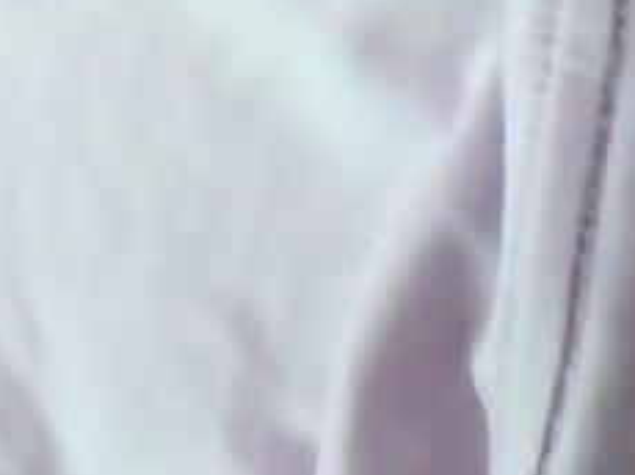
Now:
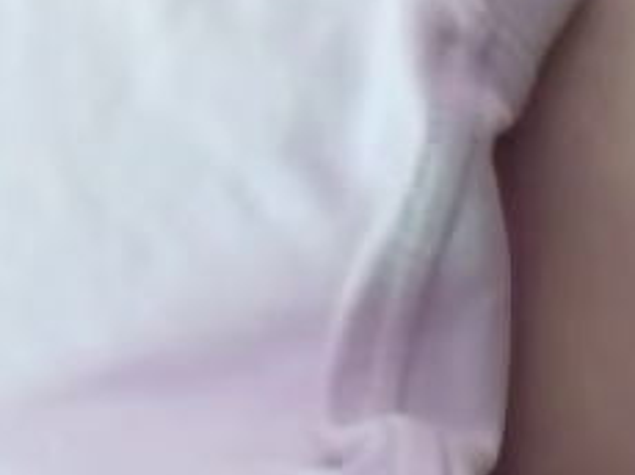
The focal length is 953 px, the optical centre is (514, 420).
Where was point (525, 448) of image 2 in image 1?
out of view
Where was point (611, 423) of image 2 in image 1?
out of view
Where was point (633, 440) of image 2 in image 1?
out of view
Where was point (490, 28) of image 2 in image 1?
out of view
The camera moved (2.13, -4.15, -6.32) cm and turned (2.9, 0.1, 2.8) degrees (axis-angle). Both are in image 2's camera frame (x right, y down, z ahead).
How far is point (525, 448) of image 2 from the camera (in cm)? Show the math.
In image 1: out of view, so can't triangulate
Depth by eye ~ 17.4 cm
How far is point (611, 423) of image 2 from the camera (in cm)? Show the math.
In image 1: out of view, so can't triangulate
Depth by eye ~ 16.7 cm
